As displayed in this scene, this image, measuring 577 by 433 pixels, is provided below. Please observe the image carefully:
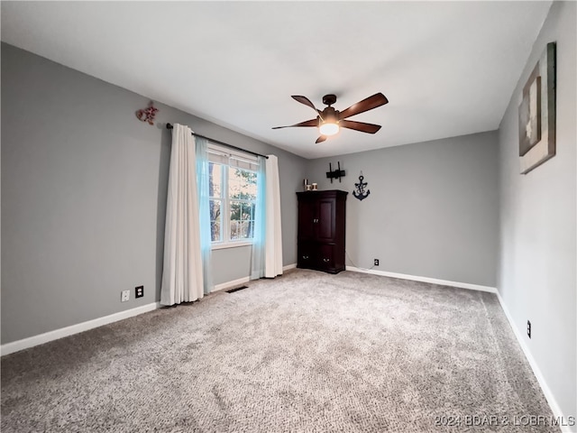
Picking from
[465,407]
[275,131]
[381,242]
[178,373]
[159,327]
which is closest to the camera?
[465,407]

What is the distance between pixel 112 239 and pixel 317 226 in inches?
132

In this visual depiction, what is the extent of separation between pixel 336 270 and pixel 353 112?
305 centimetres

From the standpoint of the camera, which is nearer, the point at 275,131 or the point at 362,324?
the point at 362,324

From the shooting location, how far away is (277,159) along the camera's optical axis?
4.54m

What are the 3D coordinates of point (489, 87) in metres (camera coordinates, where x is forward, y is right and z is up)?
(2.50, 2.02, 1.29)

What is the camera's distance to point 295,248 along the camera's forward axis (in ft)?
17.0

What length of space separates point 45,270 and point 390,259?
464 centimetres

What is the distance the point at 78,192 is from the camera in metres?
2.32

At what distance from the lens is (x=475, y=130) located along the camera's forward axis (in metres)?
3.71

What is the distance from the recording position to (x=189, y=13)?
5.39 ft

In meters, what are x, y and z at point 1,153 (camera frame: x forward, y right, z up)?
(1.91, -2.21, 0.48)

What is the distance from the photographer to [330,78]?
2383mm

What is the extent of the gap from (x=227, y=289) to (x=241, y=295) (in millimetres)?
392

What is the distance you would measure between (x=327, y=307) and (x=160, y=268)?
2.04 metres

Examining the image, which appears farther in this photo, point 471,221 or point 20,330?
point 471,221

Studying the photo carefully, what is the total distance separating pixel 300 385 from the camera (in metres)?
1.61

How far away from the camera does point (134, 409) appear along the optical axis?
140 cm

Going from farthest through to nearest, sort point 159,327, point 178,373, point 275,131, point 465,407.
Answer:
1. point 275,131
2. point 159,327
3. point 178,373
4. point 465,407

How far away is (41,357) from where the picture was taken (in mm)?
1895

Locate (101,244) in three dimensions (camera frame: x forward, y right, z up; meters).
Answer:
(2.46, -1.85, -0.28)

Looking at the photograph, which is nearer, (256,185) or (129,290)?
(129,290)

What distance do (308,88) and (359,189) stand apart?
2.74 metres
